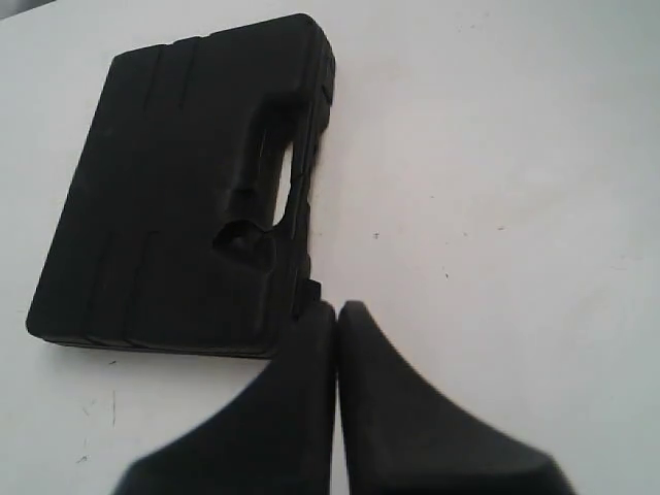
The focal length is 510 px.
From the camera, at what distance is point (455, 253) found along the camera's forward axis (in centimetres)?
35.0

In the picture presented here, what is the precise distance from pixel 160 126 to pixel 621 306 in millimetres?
356

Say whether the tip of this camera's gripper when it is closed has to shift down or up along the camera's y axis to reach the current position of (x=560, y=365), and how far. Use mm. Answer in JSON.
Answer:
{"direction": "down", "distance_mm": 48}

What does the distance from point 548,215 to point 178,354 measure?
28.8cm

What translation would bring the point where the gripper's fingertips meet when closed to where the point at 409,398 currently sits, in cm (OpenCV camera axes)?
(1.0, -0.8, -4.6)

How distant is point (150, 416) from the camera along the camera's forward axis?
0.388m

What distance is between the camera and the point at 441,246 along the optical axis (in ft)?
1.163

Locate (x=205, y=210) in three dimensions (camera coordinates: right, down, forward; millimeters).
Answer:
(-89, -11, 368)

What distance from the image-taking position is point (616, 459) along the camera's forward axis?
0.275 meters

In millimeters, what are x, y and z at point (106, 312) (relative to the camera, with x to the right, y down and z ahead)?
(-161, 63, 370)

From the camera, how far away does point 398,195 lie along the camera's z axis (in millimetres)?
382

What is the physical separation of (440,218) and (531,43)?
0.505ft

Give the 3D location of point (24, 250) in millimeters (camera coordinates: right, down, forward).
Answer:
(-301, 24, 506)

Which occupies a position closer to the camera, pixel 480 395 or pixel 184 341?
pixel 480 395

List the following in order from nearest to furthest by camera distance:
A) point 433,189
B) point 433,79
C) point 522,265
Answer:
point 522,265, point 433,189, point 433,79

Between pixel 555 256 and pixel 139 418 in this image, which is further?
pixel 139 418

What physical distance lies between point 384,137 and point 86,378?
0.314 m

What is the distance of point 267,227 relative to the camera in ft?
1.230

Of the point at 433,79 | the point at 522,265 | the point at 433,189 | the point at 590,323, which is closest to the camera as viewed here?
the point at 590,323

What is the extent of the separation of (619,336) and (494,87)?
0.196 metres

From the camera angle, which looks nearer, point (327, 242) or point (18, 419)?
point (327, 242)

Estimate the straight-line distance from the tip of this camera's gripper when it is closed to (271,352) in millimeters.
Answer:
219

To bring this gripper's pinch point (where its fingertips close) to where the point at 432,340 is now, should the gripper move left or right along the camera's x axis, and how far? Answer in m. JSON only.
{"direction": "right", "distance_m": 0.066}

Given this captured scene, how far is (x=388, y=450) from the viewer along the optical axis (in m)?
0.059

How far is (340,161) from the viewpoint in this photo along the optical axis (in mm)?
412

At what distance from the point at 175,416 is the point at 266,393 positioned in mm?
341

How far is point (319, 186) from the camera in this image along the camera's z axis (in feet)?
1.347
